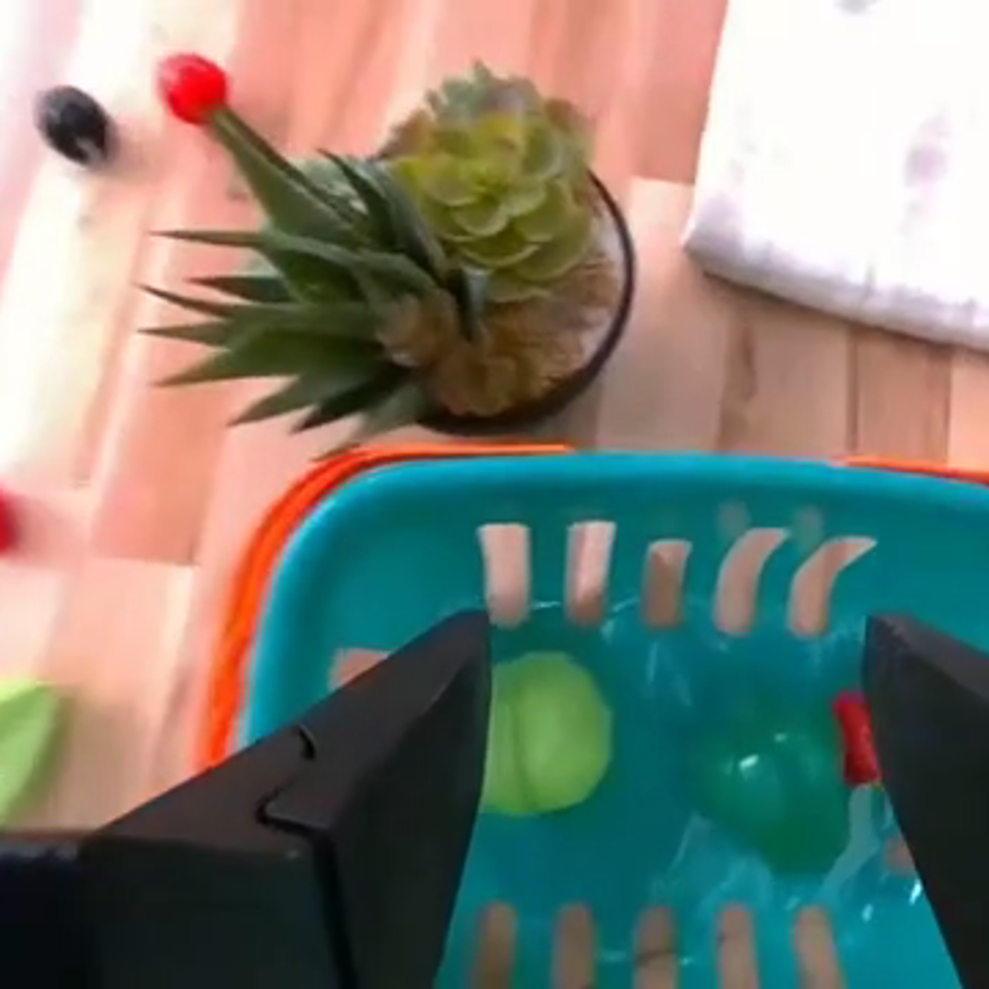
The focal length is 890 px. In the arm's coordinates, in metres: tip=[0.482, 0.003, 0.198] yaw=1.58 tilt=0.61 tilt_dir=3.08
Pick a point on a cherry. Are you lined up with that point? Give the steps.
Cherry: pixel (188, 78)
Where the gripper would land if lowered straight down: (617, 707)
Offset right in the picture ≈ -0.161 m
Offset up in the picture ≈ 0.228 m
Picture right, in the arm's axes = (cos(yaw), sin(yaw)) = (cos(1.58), sin(1.58)) = (-0.009, 1.000)
Picture up, in the arm's axes = (-sin(yaw), cos(yaw)) = (-1.000, -0.009)
Move = offset right · picture right + offset up · picture up = -0.161 · (-0.009, 1.000) + 0.228 · (-1.000, -0.009) = (-0.227, -0.163) m
Target = tip + move = (0.482, 0.003) + (-0.227, -0.163) = (0.255, -0.160) m
Length of the move = √((-0.227)² + (-0.163)²) = 0.279 m
Lined up (within 0.02 m)? 0.279 ≥ 0.02, so no
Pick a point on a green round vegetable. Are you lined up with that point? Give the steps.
Green round vegetable: pixel (548, 745)
Where the gripper would land if lowered straight down: (617, 707)
Offset right in the picture ≈ -0.023 m
Offset up in the picture ≈ -0.012 m
Picture right, in the arm's axes = (cos(yaw), sin(yaw)) = (cos(1.58), sin(1.58)) = (-0.009, 1.000)
Picture up, in the arm's axes = (-sin(yaw), cos(yaw)) = (-1.000, -0.009)
Move = offset right · picture right + offset up · picture up = -0.023 · (-0.009, 1.000) + (-0.012) · (-1.000, -0.009) = (0.012, -0.023) m
Target = tip + move = (0.482, 0.003) + (0.012, -0.023) = (0.494, -0.020) m
Length of the move = √(0.012² + (-0.023)²) = 0.026 m
Lined up (within 0.02 m)? 0.026 ≥ 0.02, so no
